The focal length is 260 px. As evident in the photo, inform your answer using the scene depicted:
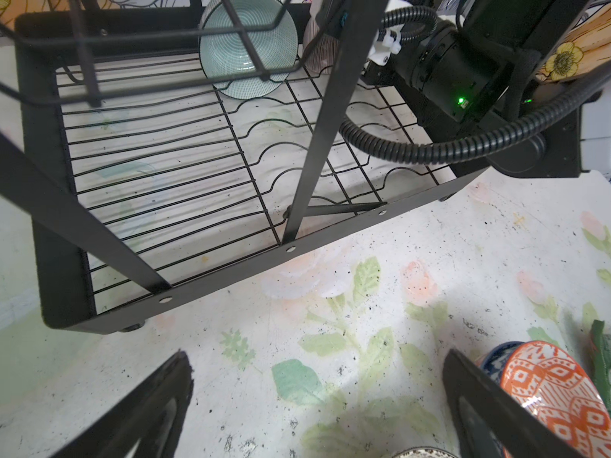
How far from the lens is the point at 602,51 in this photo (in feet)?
1.39

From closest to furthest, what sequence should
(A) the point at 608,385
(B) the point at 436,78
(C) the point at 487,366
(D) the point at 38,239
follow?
(D) the point at 38,239
(C) the point at 487,366
(B) the point at 436,78
(A) the point at 608,385

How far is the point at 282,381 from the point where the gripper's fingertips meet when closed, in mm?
156

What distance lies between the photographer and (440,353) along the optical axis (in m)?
0.26

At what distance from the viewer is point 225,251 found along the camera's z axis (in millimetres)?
260

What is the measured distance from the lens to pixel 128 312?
0.18m

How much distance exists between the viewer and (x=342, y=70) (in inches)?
3.25

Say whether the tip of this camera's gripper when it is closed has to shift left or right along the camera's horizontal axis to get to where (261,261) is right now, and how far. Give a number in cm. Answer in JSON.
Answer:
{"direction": "left", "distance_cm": 4.0}

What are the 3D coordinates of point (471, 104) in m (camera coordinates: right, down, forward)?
(0.145, -0.101, 0.213)

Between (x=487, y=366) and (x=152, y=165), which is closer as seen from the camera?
(x=487, y=366)

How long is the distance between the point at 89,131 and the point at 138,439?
309 millimetres

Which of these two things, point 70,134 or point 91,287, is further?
point 70,134

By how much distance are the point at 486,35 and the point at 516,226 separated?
262mm

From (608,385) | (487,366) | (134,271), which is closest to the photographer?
(134,271)

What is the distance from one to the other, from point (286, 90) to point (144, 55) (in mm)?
167

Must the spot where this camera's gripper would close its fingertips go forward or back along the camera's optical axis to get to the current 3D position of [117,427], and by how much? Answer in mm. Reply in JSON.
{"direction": "back", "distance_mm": 30}

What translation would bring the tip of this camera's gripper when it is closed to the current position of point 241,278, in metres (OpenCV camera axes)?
(-0.062, -0.007, 0.141)

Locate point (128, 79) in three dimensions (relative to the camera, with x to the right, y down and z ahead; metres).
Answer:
(-0.201, -0.160, 0.299)

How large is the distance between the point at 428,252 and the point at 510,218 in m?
0.15

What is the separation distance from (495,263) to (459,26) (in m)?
0.26

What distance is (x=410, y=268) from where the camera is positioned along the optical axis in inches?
11.47

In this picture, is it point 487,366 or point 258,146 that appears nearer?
point 487,366

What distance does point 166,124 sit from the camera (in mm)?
293

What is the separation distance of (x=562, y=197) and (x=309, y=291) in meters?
0.43

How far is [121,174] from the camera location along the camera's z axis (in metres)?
0.27

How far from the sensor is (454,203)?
0.34m

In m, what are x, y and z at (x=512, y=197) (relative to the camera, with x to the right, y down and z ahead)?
(0.309, -0.043, 0.364)
